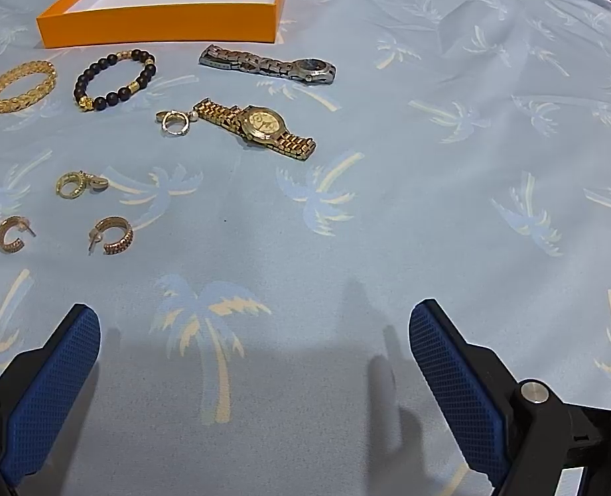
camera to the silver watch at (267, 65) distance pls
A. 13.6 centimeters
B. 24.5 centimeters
B
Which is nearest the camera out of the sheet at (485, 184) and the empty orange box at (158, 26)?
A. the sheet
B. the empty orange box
A
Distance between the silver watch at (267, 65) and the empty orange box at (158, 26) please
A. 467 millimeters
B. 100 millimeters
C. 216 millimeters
B
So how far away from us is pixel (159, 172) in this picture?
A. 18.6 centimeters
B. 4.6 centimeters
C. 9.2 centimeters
A
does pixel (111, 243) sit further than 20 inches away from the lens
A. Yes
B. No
B
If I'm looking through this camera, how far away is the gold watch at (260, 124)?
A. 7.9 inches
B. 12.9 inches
A
